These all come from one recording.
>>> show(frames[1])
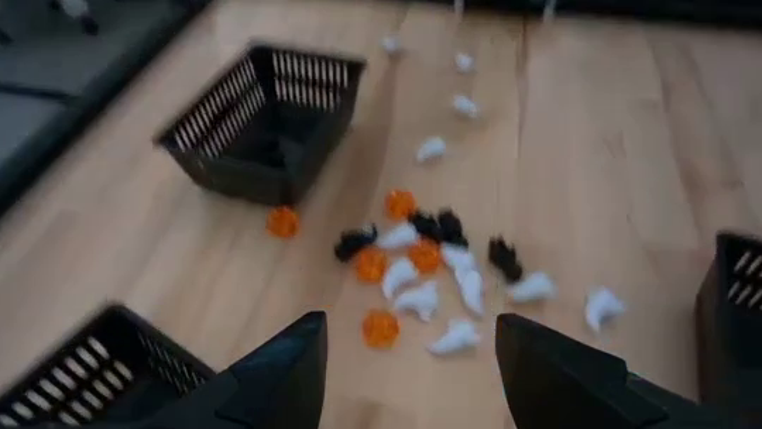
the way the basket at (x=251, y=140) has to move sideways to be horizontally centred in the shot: right.
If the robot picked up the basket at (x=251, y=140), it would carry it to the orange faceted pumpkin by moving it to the right in the frame.
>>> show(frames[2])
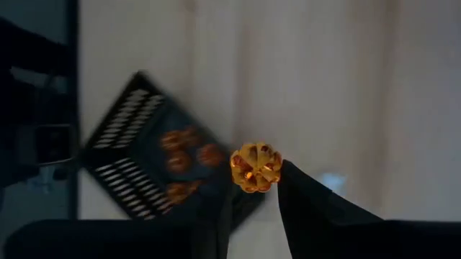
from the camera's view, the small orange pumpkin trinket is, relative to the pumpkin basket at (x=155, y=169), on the right.
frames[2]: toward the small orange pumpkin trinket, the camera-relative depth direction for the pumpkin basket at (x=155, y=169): closer
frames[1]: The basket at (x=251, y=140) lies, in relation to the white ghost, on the left side of it in the image.
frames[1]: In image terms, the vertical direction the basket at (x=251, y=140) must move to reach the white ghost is down.
